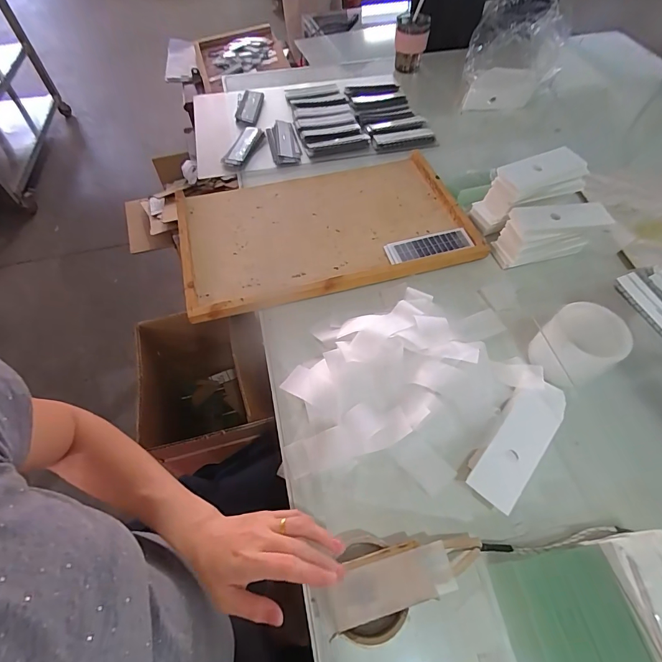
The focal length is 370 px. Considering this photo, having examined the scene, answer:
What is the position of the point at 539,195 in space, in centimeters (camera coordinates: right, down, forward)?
(34.1, -22.2, 61.2)

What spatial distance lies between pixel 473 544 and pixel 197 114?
110.3cm

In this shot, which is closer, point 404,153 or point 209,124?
point 404,153

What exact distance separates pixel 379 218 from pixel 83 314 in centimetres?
163.9

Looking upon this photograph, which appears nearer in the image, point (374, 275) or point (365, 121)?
point (374, 275)

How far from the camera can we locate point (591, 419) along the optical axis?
495 millimetres

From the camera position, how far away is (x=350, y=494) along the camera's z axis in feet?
1.450

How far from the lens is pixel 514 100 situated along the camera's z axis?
0.945 m

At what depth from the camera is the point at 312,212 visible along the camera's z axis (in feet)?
2.257

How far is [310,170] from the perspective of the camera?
75.0cm

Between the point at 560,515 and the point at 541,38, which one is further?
the point at 541,38

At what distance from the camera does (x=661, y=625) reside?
330 mm

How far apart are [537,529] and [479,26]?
1269 millimetres

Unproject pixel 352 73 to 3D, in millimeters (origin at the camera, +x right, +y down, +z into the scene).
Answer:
(57, -688, 999)

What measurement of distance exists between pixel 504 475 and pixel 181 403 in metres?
0.865

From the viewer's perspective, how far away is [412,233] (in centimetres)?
66.6

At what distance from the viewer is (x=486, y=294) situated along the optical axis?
0.595 metres

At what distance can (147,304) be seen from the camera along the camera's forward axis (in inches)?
67.31

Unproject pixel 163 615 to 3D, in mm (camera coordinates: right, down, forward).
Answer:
(-143, 242, 319)

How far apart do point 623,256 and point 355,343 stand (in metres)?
0.506

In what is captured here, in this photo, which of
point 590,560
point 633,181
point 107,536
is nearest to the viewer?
point 107,536

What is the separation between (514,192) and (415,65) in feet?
2.374

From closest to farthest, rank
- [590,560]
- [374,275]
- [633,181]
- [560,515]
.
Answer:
[590,560]
[560,515]
[374,275]
[633,181]
